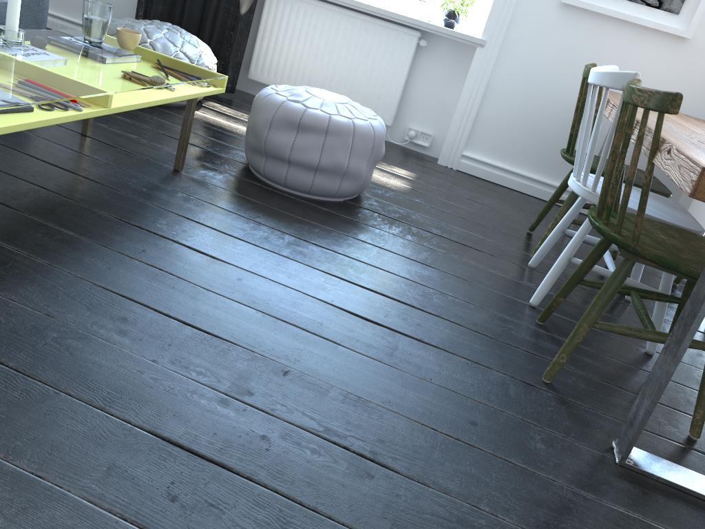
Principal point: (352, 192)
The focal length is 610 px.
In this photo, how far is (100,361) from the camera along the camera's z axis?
4.06ft

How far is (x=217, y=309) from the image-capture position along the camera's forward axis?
1.54 metres

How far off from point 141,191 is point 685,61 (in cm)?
283

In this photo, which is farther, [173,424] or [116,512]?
[173,424]

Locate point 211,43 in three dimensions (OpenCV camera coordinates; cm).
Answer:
(-88, -92, 377)

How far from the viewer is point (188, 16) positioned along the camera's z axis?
12.3 ft

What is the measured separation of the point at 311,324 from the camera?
1605 millimetres

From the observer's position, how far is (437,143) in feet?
12.5

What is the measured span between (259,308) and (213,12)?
8.47ft

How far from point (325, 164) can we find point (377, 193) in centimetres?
47

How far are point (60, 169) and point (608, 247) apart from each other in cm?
180

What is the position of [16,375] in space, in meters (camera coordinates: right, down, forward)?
(-0.63, 0.35, 1.14)

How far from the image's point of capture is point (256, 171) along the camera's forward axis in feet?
8.49

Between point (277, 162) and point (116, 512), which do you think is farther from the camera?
point (277, 162)

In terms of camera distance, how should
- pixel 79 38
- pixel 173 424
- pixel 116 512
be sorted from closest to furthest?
pixel 116 512 → pixel 173 424 → pixel 79 38

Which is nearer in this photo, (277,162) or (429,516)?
(429,516)

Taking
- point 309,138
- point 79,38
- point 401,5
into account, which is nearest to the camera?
point 309,138

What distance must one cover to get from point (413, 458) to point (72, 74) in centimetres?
869

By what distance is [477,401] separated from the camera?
4.88ft

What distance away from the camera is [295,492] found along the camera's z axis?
107cm

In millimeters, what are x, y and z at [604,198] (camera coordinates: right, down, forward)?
(696, 16, 1676)

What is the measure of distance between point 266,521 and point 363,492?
0.20 m

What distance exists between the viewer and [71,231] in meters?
1.71
